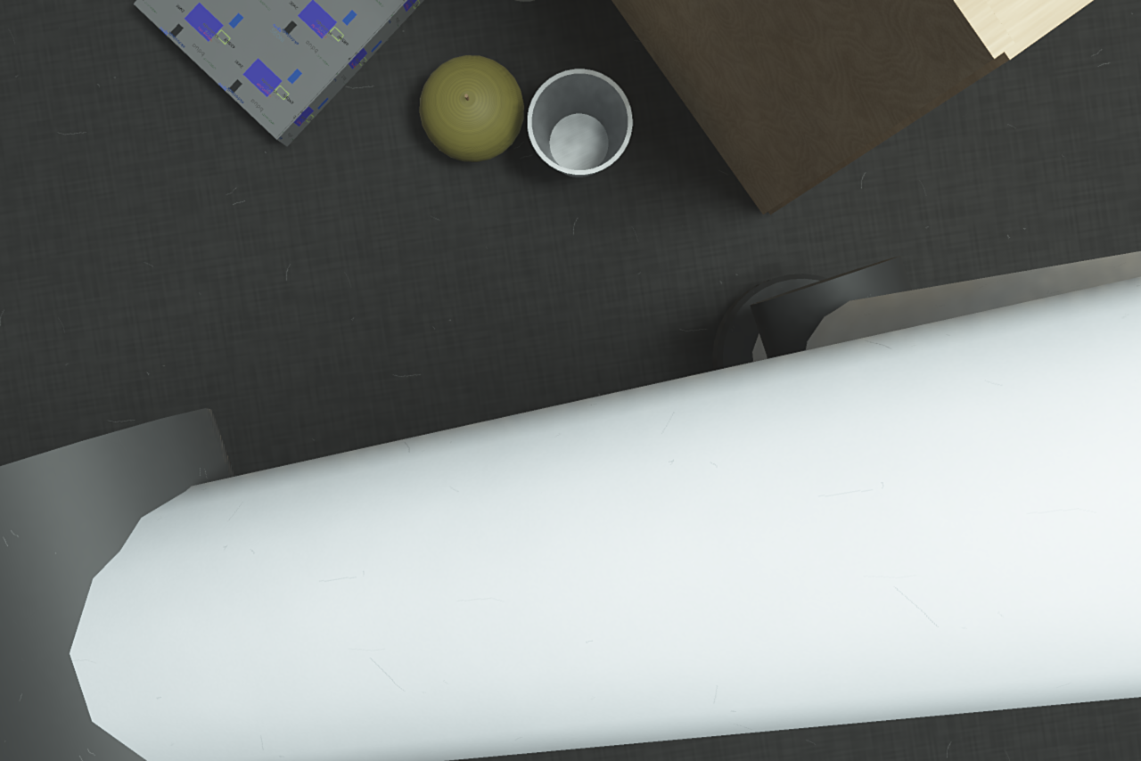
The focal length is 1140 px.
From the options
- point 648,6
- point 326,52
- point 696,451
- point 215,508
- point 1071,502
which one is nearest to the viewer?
point 1071,502

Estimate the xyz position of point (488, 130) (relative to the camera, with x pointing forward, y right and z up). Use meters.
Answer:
(0.837, -0.060, 0.183)

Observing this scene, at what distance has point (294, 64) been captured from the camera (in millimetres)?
868

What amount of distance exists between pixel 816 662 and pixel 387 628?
8.6 centimetres

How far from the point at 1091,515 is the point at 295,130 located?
79.6cm

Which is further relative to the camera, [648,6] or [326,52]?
[326,52]

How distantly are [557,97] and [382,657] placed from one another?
66.7cm

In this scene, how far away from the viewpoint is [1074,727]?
91.6cm

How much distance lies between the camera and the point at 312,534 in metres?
0.25

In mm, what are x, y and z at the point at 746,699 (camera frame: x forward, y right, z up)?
(215, 33, -60)

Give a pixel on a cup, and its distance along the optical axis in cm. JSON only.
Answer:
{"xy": [579, 122], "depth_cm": 89.7}

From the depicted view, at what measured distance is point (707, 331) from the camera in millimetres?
906

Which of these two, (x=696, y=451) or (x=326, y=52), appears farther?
(x=326, y=52)

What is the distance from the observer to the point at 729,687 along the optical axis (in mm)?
214

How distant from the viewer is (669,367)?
0.91 meters

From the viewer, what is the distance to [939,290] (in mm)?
507

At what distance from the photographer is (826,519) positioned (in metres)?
0.20

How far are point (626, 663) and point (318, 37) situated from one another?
29.52 inches
